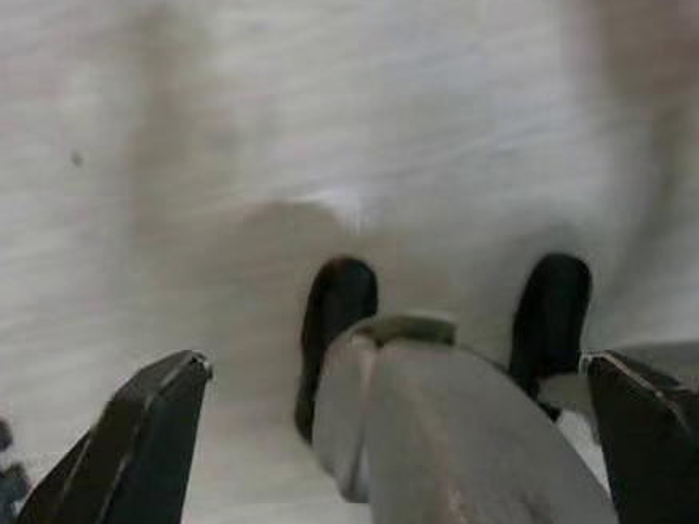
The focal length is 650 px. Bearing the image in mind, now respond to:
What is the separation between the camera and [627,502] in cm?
9.6

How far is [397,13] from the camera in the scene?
2.031 feet

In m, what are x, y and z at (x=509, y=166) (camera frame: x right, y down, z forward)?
(0.156, -0.093, 0.644)

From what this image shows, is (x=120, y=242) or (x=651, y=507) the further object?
(x=120, y=242)

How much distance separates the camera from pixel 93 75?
58.9 centimetres

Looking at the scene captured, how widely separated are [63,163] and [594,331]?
21.53 inches

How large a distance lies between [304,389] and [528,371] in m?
0.219

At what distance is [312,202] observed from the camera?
0.619 metres

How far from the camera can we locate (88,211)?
23.58 inches

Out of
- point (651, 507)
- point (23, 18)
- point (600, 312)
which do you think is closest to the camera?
point (651, 507)

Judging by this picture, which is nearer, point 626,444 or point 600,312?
point 626,444

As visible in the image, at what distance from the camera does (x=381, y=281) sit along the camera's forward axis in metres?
0.636

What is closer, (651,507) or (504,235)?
(651,507)

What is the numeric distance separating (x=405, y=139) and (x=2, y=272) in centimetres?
39.2

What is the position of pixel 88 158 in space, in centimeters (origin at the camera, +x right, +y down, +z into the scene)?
(-23.7, -9.4, 59.5)

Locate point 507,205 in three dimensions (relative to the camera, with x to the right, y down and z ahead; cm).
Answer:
(15.5, -5.6, 64.6)

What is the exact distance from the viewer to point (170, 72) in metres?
0.597

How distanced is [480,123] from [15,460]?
0.544m

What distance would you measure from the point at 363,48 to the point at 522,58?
0.157m

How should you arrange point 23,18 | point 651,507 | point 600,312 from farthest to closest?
point 600,312
point 23,18
point 651,507

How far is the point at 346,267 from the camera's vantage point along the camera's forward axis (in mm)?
615

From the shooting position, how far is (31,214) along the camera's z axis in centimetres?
59.3

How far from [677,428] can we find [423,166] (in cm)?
56.0
